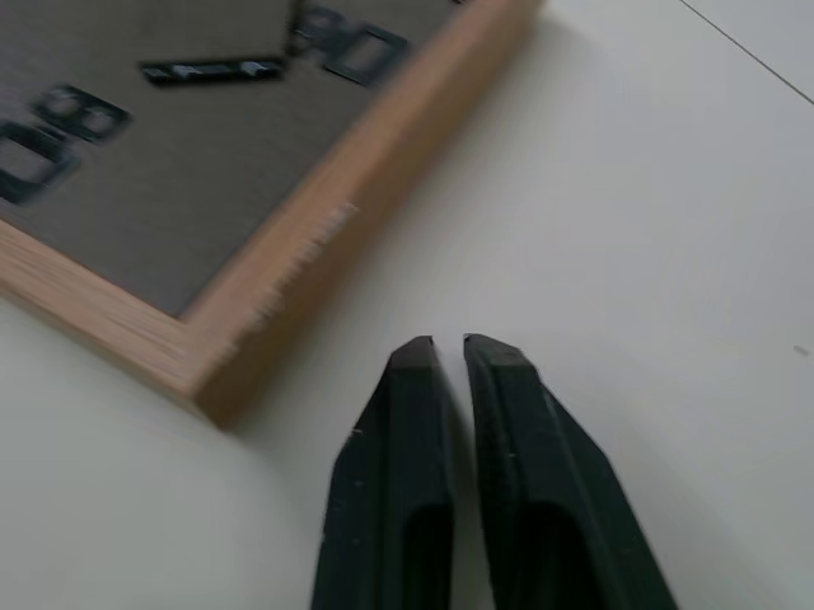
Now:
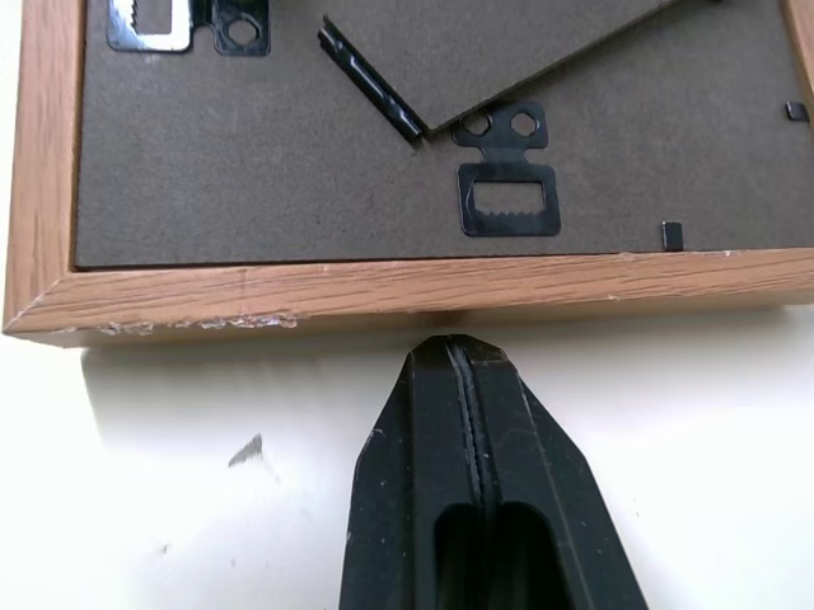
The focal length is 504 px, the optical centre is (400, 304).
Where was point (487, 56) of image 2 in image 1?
out of view
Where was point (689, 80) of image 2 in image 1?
out of view
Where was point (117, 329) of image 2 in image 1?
moved
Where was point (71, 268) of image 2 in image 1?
moved
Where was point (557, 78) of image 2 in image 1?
out of view
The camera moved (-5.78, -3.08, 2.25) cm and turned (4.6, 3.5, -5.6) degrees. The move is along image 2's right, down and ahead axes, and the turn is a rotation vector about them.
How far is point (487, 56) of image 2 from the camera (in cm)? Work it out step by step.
In image 1: out of view, so can't triangulate
Depth ~ 9.9 cm
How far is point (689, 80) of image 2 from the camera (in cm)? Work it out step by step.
In image 1: out of view, so can't triangulate
Depth ~ 11.4 cm
